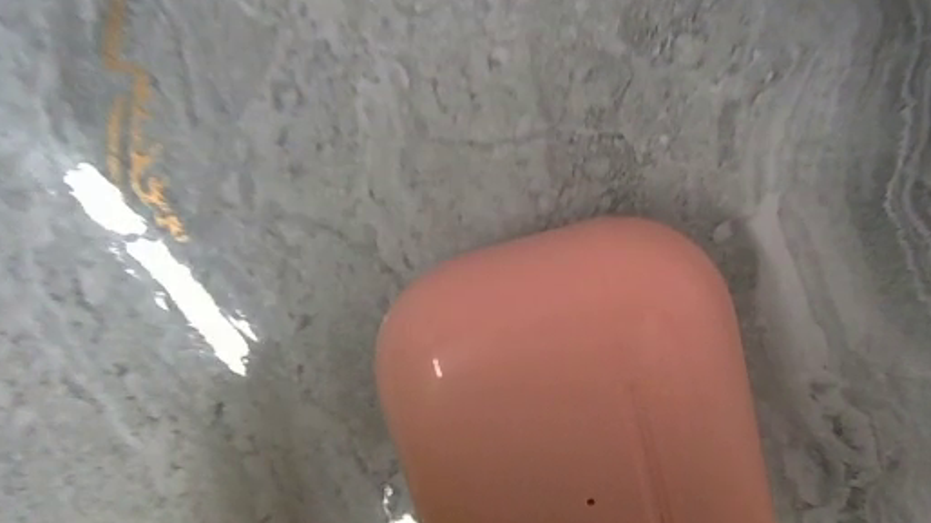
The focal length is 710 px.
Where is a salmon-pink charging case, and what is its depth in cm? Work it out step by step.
Position in the image: (578, 449)
Edges: (412, 498), (754, 413)
Size in pixels = √((754 - 412)² + (498 - 413)²) = 352 px
Physical size ≈ 4.3 cm
Distance = focal length · physical size / size in pixels = 710 · 4.3 / 352 = 8.7 cm
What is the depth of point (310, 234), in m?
0.094
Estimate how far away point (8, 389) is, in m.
0.097
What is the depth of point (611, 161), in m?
0.094
